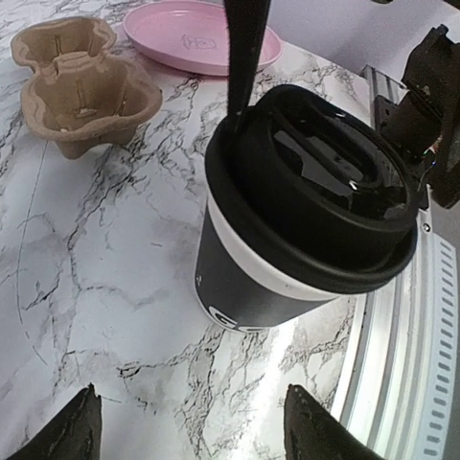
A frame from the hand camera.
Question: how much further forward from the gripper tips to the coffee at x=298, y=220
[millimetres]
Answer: 22 millimetres.

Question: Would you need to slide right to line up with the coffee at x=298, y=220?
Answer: Yes.

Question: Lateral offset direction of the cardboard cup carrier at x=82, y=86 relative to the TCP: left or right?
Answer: Left.

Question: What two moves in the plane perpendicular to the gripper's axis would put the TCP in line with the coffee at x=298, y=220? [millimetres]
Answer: 31 millimetres to the right, 53 millimetres up.

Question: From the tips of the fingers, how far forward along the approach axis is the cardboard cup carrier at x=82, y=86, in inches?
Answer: 9 inches.

